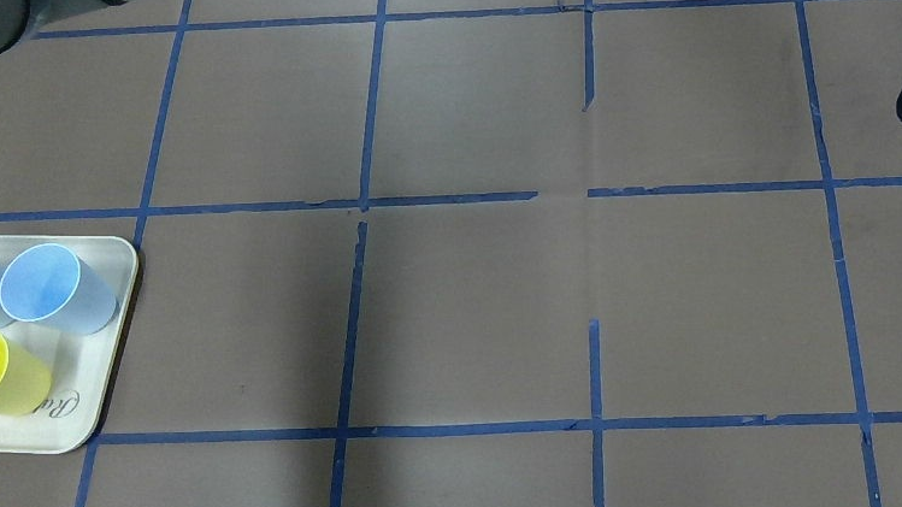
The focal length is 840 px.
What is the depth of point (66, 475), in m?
0.796
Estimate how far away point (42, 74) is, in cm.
98.8
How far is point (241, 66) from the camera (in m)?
0.978
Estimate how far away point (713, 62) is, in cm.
94.2
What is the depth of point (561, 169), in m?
0.900
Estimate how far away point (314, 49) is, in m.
0.984
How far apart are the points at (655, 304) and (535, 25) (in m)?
0.364
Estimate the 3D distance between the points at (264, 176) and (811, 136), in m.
0.591
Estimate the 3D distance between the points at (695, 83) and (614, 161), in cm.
13.3
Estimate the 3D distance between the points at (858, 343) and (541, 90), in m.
0.427
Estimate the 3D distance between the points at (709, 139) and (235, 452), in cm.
56.7
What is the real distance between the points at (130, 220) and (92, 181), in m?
0.071
